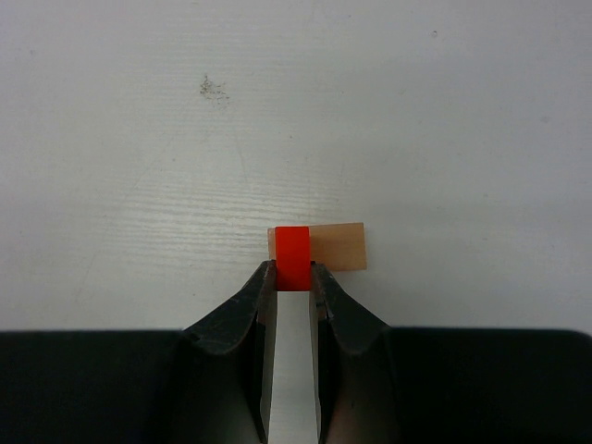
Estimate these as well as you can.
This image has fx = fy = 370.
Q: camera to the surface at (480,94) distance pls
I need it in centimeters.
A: 21.8 centimeters.
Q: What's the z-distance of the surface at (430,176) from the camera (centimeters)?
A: That's 21.4 centimeters.
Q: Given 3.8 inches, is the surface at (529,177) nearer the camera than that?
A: nope
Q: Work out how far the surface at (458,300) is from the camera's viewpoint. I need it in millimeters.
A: 208 millimeters, roughly.
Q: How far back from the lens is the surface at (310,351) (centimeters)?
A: I'd estimate 20.5 centimeters.
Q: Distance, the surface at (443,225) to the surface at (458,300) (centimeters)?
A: That's roughly 4.4 centimeters.
